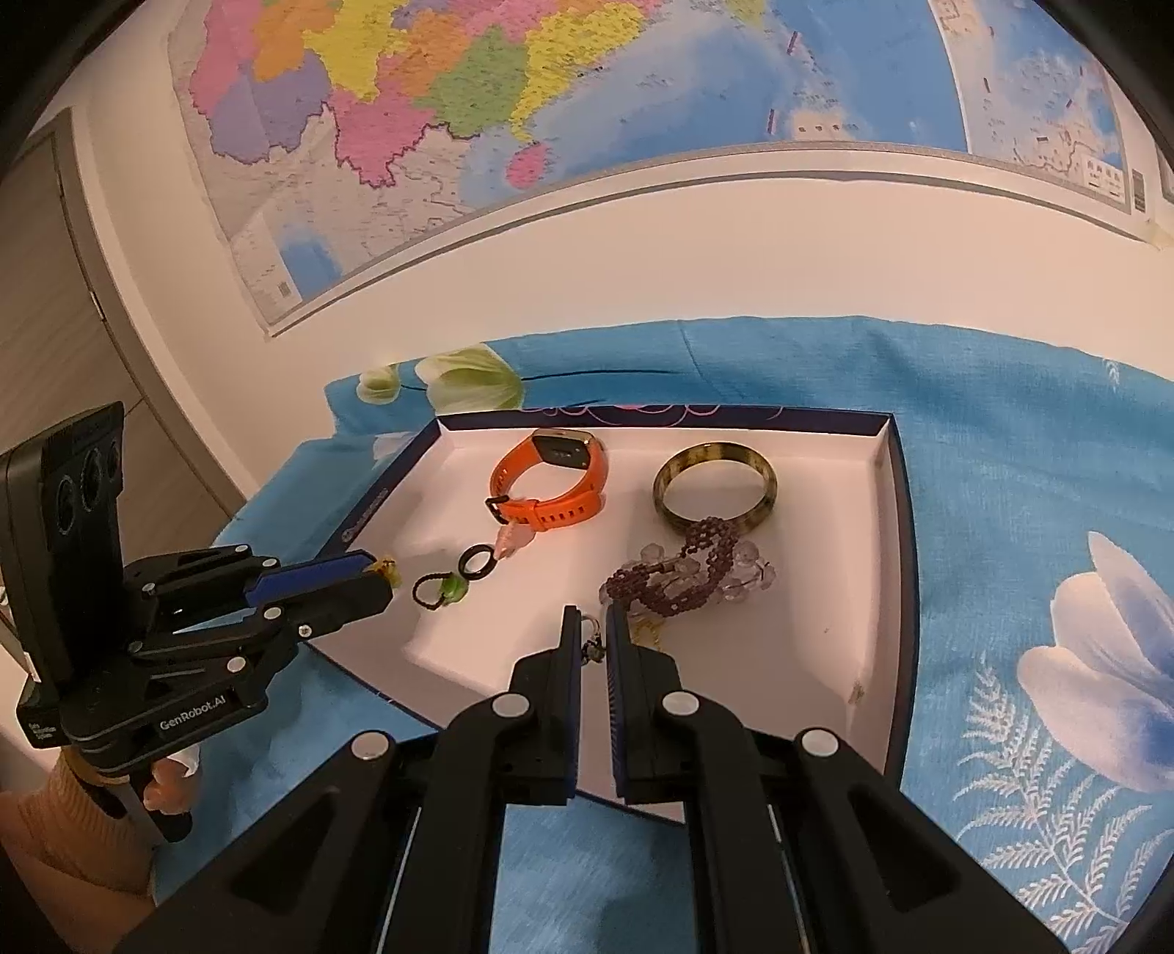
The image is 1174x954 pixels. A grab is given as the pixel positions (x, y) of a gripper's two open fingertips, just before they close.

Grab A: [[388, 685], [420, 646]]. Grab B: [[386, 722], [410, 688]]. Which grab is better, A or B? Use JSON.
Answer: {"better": "B", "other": "finger_hits_object"}

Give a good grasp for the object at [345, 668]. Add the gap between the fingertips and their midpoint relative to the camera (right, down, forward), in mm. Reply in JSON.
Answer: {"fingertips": [[374, 721], [404, 678]], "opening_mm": 26, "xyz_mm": [-93, 88, 180]}

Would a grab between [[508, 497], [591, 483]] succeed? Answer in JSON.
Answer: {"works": false, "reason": "too_narrow"}

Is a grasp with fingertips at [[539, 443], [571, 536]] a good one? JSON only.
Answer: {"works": false, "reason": "blocked"}

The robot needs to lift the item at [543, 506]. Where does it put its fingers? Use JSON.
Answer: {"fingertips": [[481, 506], [625, 470]]}

